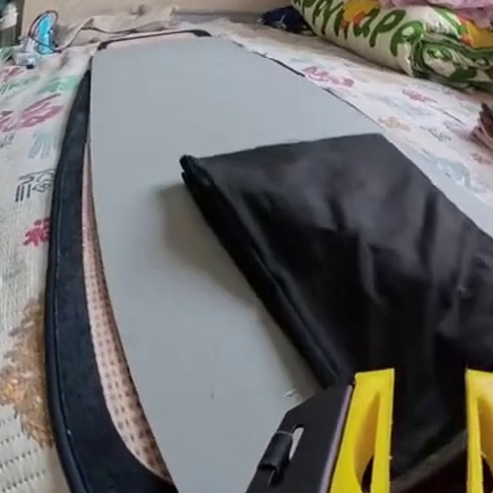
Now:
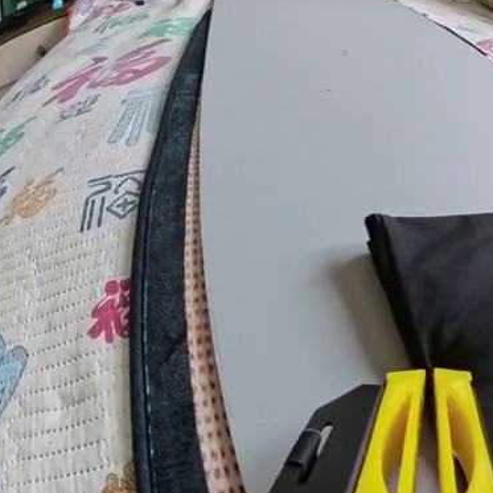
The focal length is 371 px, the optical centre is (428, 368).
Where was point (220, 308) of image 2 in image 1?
[102, 213]
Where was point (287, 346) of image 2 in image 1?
[137, 222]
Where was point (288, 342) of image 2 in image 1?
[138, 221]
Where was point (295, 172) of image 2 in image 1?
[149, 154]
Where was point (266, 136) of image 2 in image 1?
[132, 140]
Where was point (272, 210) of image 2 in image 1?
[134, 172]
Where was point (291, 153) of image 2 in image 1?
[147, 146]
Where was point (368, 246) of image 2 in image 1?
[187, 178]
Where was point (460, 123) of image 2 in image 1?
[264, 119]
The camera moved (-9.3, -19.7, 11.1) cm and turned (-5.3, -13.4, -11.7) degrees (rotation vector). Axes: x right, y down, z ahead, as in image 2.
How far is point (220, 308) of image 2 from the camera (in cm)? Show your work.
Same point in image 1: (102, 213)
Lens distortion: too large to triangulate
Depth ≈ 19.2 cm
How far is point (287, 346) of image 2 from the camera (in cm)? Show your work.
Same point in image 1: (137, 222)
Lens distortion: too large to triangulate
Depth ≈ 19.3 cm
